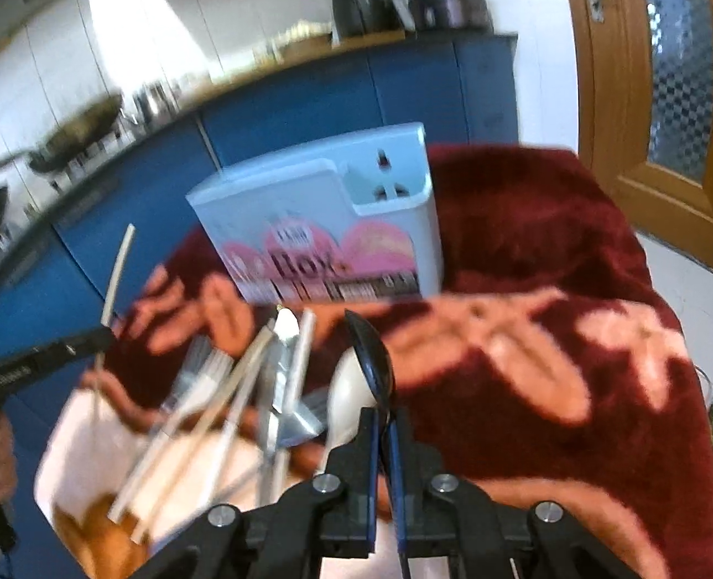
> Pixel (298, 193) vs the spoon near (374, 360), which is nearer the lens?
The spoon near (374, 360)
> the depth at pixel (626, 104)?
80.9 centimeters
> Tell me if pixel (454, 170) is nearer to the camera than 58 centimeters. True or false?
True
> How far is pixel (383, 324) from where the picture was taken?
23.2 centimeters
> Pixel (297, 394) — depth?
20.1 centimeters
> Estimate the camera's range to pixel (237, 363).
24.1 centimeters
